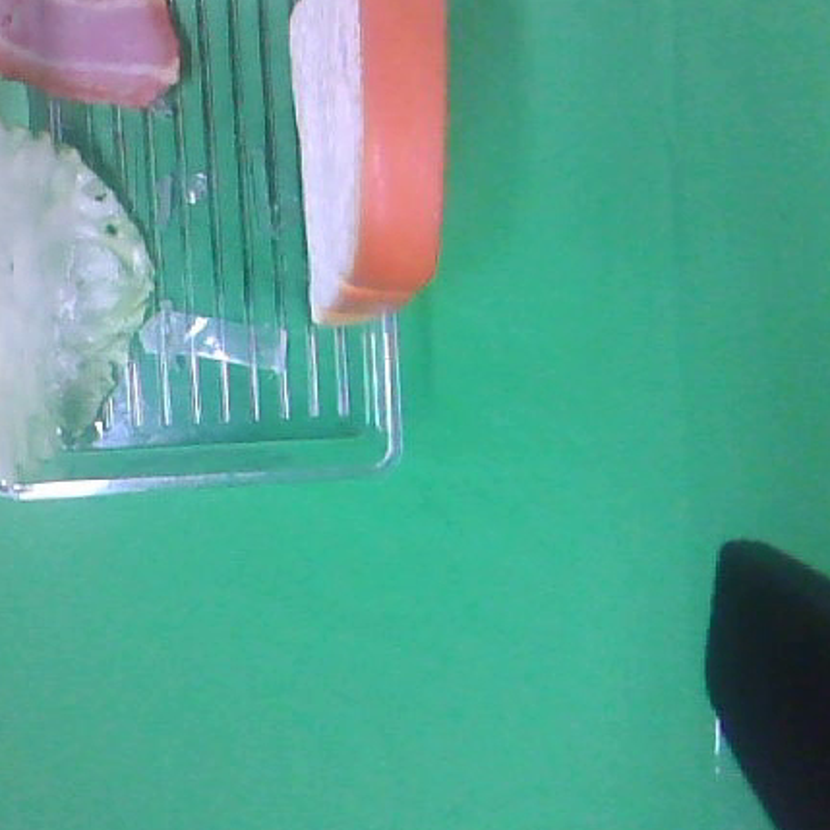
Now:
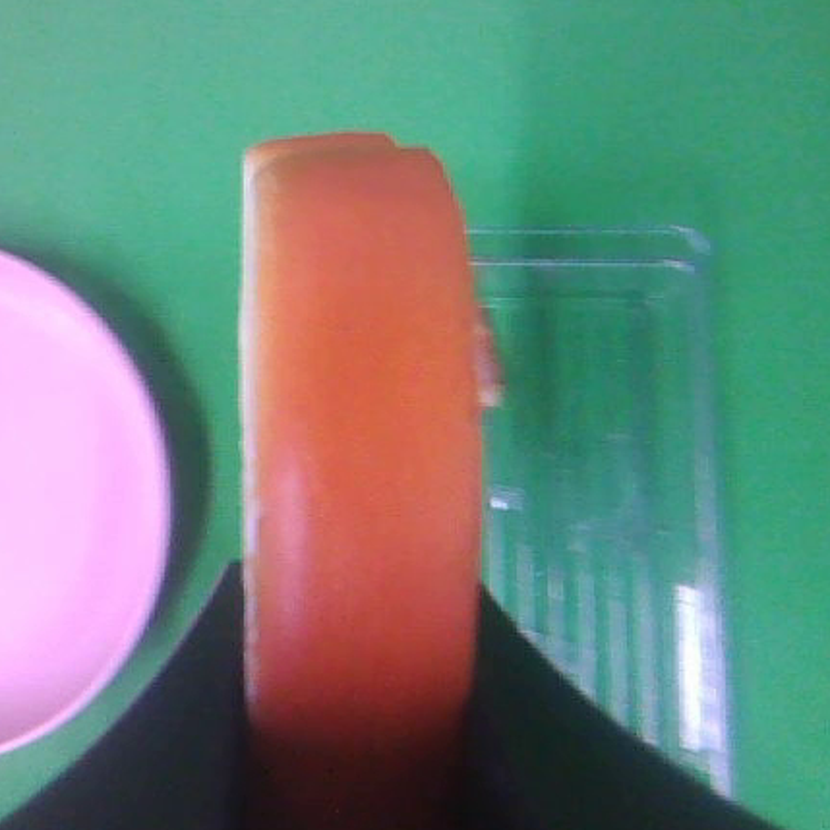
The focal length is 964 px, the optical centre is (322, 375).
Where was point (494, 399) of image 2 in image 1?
[172, 83]
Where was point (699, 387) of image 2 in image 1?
hidden
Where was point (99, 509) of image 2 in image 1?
out of view
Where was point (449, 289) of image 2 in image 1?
moved
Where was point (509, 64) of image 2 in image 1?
out of view
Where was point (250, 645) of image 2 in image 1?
on the gripper
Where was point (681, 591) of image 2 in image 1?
hidden
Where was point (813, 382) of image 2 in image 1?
[496, 34]
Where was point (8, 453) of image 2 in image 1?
out of view
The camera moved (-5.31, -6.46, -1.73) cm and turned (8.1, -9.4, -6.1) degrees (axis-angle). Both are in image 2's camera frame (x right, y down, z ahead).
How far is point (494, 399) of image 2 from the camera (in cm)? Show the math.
Same point in image 1: (172, 83)
Lens distortion: small
With the camera's turn undone = (172, 83) rotated by (-8.1, 9.4, 6.1) degrees = (357, 223)
Shift in y = 223 - 399 = -176 px
Pixels from centre = 223 - 375 = -152 px
Depth = (focal length * move down - pixels from centre * move ahead) / shift = (964 * (-6.46) - (-152) * (-1.73)) / (-176) = (-6227.44 - 262.96) / (-176) = -6490.4 / (-176) = 36.9 cm
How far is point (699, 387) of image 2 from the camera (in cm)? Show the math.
Same point in image 1: hidden, so can't triangulate
Depth ≈ 36.7 cm
